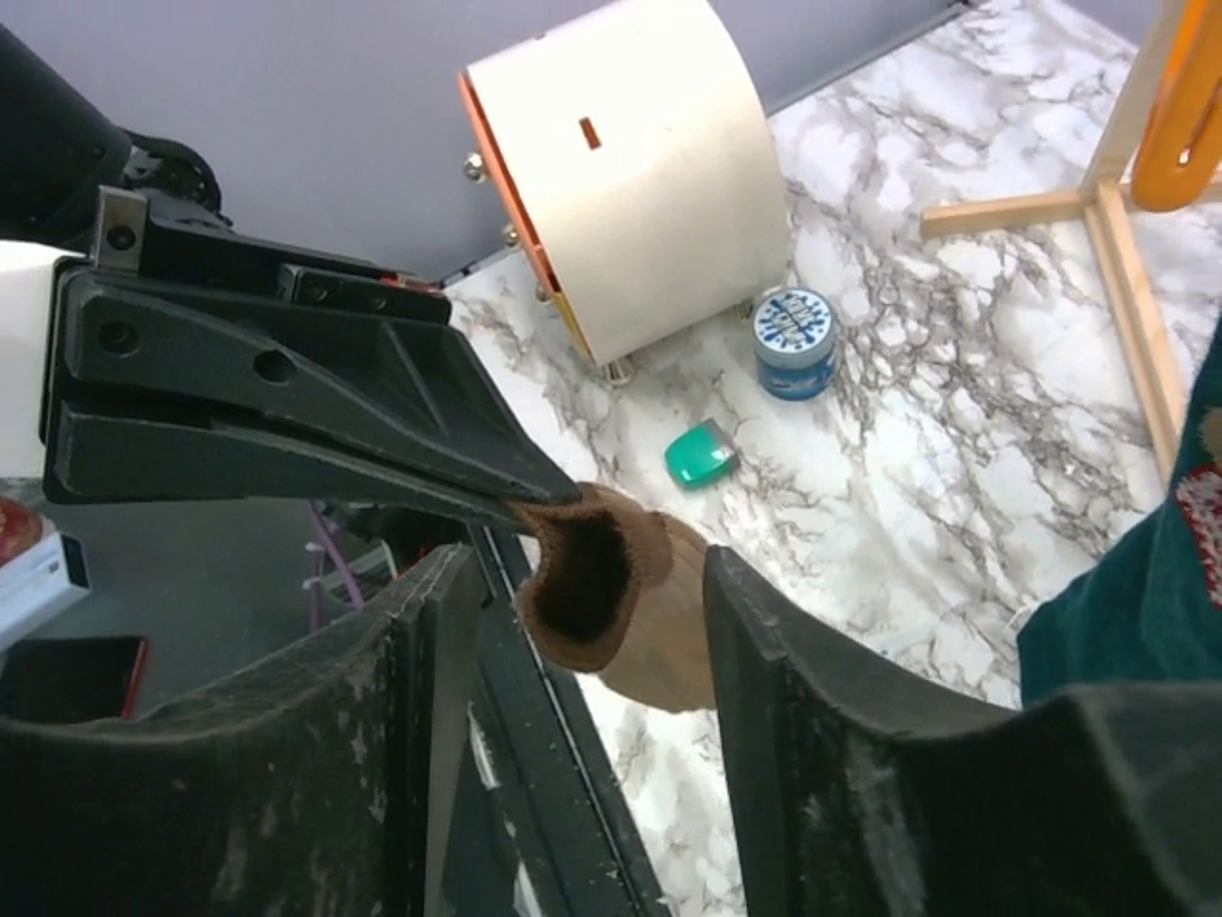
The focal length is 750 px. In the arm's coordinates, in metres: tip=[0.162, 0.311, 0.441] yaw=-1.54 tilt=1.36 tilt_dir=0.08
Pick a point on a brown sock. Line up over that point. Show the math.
Brown sock: at (608, 606)
Going straight down, the gripper lands at: (619, 602)
Offset right in the image ≈ -0.003 m
Offset up in the image ≈ 0.000 m
Image right, in the arm's axes = (cos(yaw), sin(yaw)) = (cos(-1.54), sin(-1.54)) = (0.031, -1.000)
Image up, in the arm's axes = (-sin(yaw), cos(yaw)) = (1.000, 0.031)
Move = offset right · image right + offset up · image up = -0.003 · (0.031, -1.000) + 0.000 · (1.000, 0.031) = (0.000, 0.003) m
New position = tip + move = (0.162, 0.311) + (0.000, 0.003) = (0.162, 0.314) m
Distance to move = √(0.000² + 0.003²) = 0.003 m
Lined up to begin with (within 0.02 m)? 0.003 < 0.02, so yes
